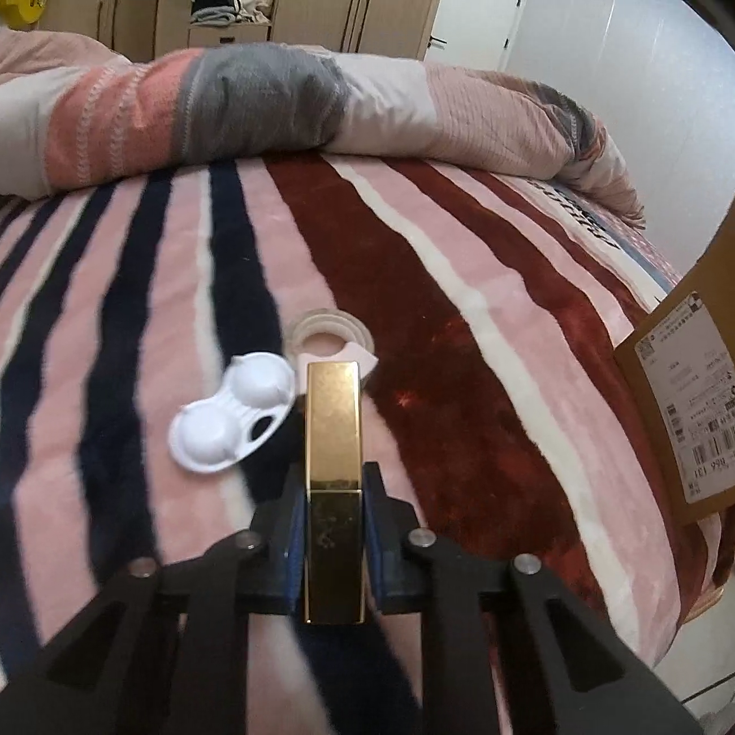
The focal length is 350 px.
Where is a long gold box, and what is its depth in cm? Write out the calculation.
Pixel: (334, 430)
Edge pixels: (305, 493), (362, 493)
Size in pixels = 362 - 305 = 57 px
Physical size: about 1.9 cm
Distance from the camera = focal length * physical size / size in pixels = 350 * 1.9 / 57 = 11.7 cm
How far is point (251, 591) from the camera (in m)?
0.067
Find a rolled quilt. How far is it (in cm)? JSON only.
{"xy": [250, 113], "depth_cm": 28.4}
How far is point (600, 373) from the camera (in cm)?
19.1
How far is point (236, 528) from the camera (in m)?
0.117
